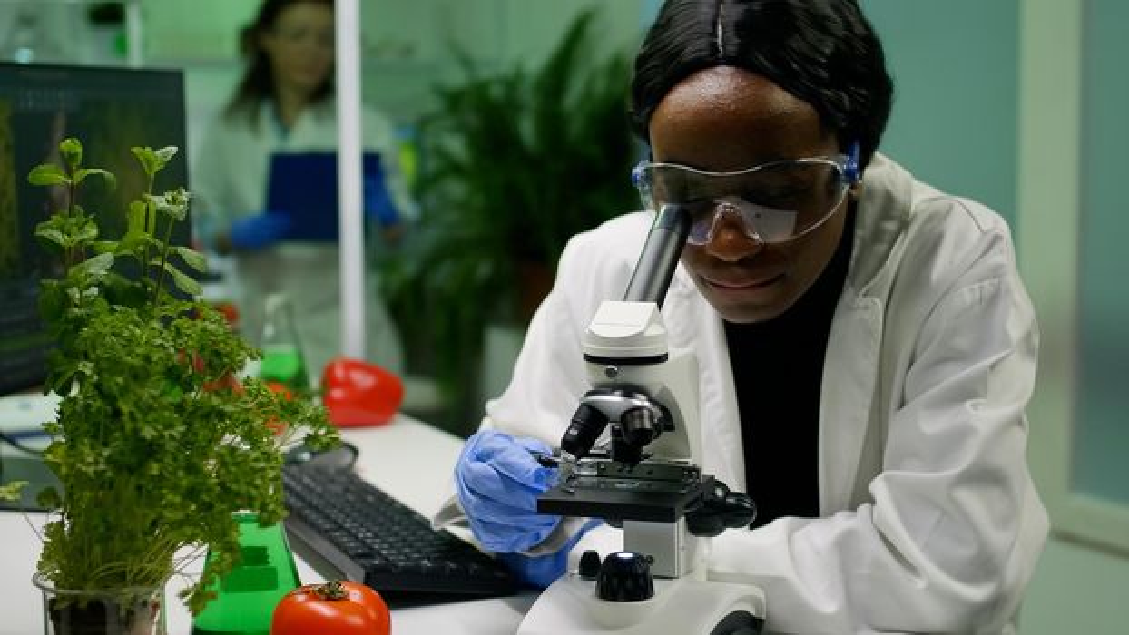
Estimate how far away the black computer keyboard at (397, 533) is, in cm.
137.8
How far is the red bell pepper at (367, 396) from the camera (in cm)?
218.4
